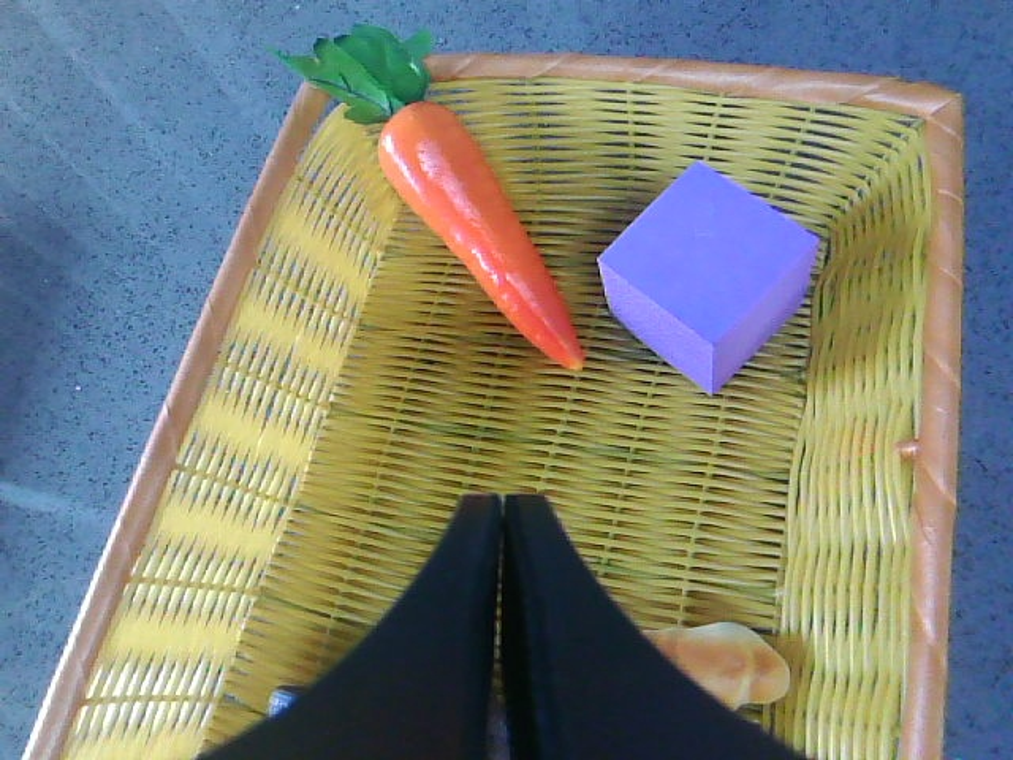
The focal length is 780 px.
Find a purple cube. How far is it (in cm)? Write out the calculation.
Position in the image: (708, 269)
Opposite edges: (643, 341), (770, 206)
Size in pixels = sqrt((770 - 643)**2 + (341 - 206)**2) = 185 px
Physical size ~ 7.7 cm
Distance from the camera = focal length * physical size / size in pixels = 780 * 7.7 / 185 = 32.5 cm
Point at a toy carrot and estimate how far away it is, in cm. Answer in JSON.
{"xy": [368, 70], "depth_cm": 35.5}
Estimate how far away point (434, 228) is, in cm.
36.0
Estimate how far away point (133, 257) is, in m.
0.448
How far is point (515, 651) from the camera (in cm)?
8.3
